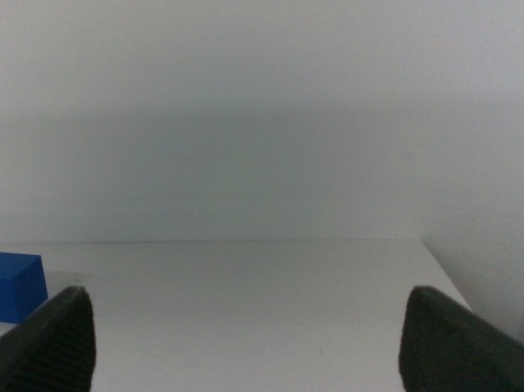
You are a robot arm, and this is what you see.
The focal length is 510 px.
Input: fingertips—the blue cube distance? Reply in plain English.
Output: Measured from the fingertips, the blue cube is 42 centimeters away.
